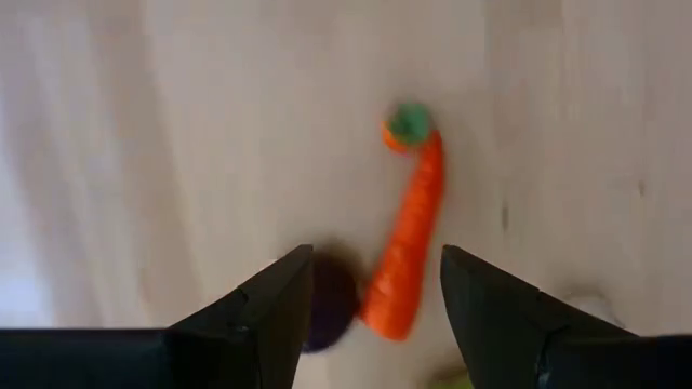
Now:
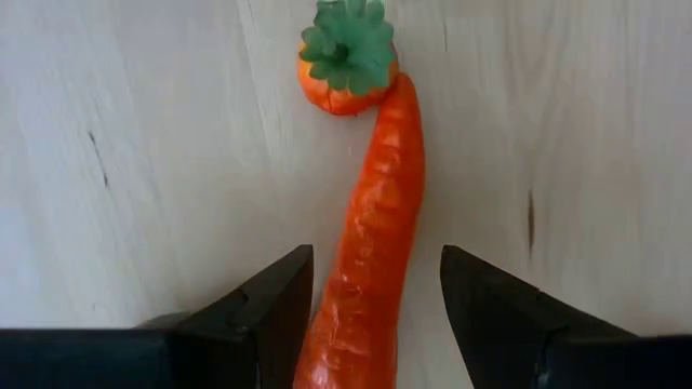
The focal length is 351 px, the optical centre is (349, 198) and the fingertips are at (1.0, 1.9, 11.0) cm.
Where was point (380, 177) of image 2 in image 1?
[420, 188]
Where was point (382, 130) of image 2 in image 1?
[422, 163]
